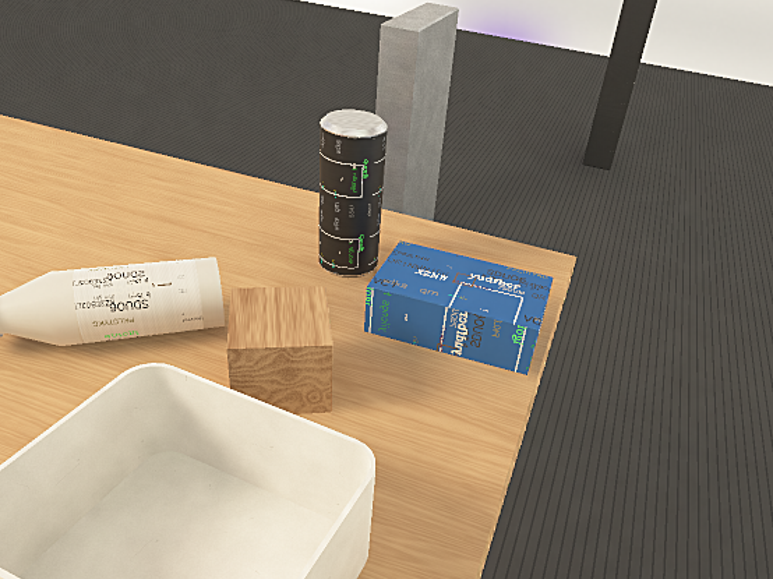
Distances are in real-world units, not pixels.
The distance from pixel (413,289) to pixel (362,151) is 12 centimetres.
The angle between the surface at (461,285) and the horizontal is 0 deg.
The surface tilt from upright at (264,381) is 0 deg.
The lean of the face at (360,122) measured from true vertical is 90 deg.
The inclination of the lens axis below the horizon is 33 deg.
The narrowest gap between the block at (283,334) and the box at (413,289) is 4 centimetres.
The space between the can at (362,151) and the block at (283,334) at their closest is 10 centimetres.
